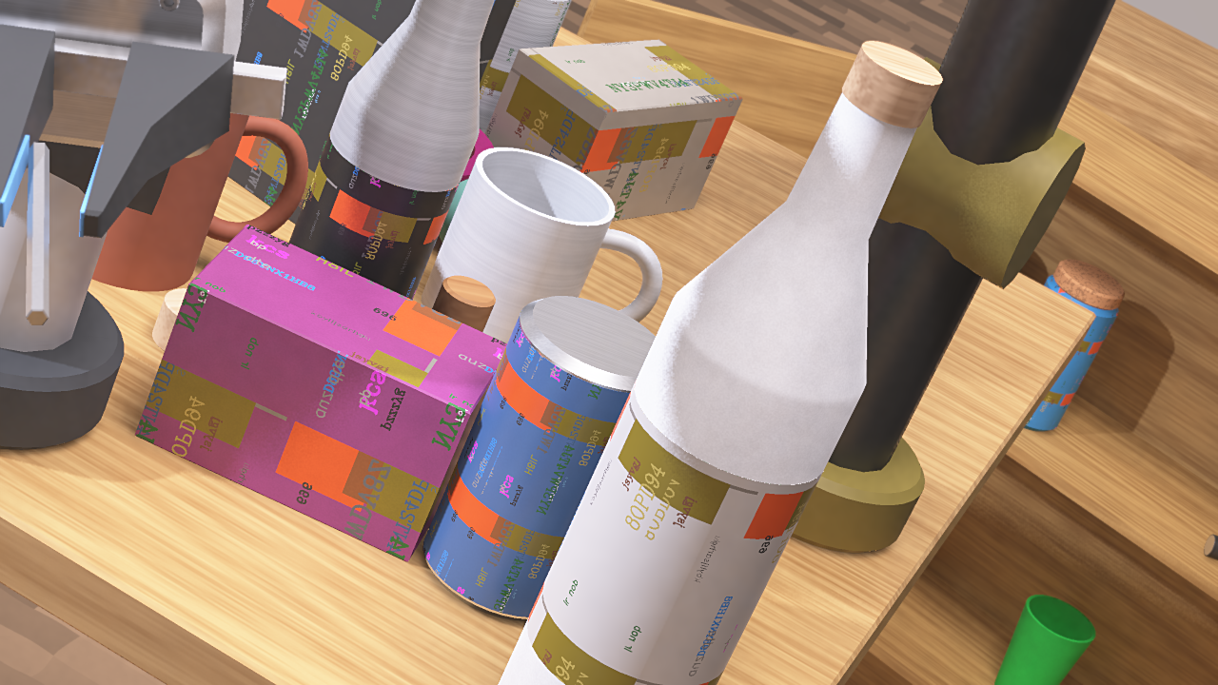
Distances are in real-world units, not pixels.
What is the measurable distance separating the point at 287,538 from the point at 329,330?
0.282 feet

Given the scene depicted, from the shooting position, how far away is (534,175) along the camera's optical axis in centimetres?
129.8

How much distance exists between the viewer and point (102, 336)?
107.3 cm

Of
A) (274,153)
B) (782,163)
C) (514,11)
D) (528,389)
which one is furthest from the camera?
(782,163)

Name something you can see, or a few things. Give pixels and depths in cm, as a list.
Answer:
- can (533, 451): 103.4 cm
- mug (534, 240): 123.9 cm

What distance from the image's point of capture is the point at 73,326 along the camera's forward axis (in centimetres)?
105.8

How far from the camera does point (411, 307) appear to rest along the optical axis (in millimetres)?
1107

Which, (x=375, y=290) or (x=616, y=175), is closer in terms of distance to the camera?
(x=375, y=290)

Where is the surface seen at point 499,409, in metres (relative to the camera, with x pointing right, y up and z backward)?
(-0.044, -0.027, -1.041)

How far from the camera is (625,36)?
2.270 metres

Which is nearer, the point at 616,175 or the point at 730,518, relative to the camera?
the point at 730,518

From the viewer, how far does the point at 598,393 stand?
101.9 centimetres

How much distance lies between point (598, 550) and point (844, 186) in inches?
6.50

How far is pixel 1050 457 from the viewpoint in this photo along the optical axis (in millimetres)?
2407

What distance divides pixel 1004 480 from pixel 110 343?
1.665 metres

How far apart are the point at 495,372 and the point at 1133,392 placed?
156.8 cm

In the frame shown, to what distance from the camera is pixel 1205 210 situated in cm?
235.8

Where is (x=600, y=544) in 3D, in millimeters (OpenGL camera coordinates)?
(-3, -74, -955)
